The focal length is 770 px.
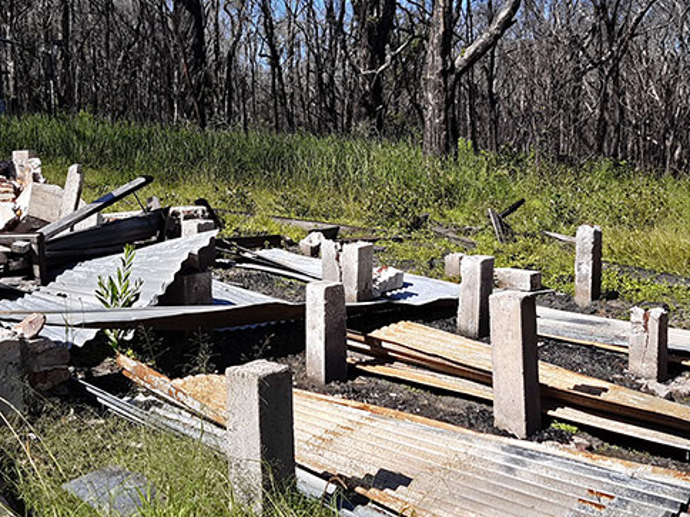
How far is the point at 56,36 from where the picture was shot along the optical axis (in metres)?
26.5

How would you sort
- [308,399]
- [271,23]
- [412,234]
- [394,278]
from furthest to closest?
[271,23], [412,234], [394,278], [308,399]

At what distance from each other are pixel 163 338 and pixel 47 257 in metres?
1.47

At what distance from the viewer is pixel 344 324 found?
446 centimetres

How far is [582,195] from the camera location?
428 inches

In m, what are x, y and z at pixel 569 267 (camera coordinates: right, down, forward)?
(2.07, 0.08, 7.42)

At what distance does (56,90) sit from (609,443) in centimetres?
1889

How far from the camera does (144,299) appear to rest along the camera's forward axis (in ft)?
15.9

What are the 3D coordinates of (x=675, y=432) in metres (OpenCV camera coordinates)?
(1.51, 0.80, 3.71)

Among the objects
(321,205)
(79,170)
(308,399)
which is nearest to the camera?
(308,399)

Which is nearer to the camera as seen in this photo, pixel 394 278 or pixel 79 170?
pixel 394 278

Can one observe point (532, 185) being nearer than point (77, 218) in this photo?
No

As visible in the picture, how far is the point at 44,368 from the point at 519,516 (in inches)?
101

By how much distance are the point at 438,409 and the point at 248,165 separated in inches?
379

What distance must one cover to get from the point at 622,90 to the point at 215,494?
18.2 meters

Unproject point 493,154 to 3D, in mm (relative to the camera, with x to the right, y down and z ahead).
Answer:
(2514, -1771, 13472)

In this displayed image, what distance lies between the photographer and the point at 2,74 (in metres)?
23.1

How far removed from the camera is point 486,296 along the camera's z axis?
210 inches

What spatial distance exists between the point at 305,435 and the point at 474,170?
9373 mm

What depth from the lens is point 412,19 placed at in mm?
22476

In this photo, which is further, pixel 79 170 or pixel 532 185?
pixel 532 185

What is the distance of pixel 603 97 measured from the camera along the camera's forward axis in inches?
553

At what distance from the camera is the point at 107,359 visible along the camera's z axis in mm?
4652
